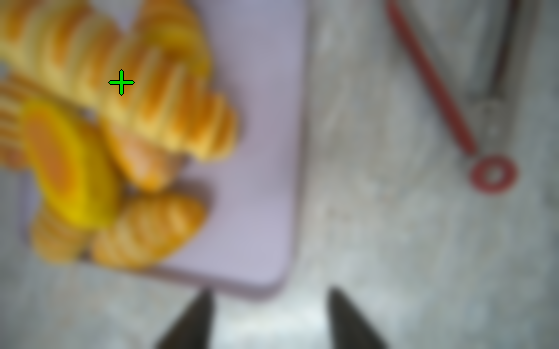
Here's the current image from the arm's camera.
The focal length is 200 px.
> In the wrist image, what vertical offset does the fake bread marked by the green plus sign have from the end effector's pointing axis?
up 8.8 cm
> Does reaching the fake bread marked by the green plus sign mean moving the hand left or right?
left
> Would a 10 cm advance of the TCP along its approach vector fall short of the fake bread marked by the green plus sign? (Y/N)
N
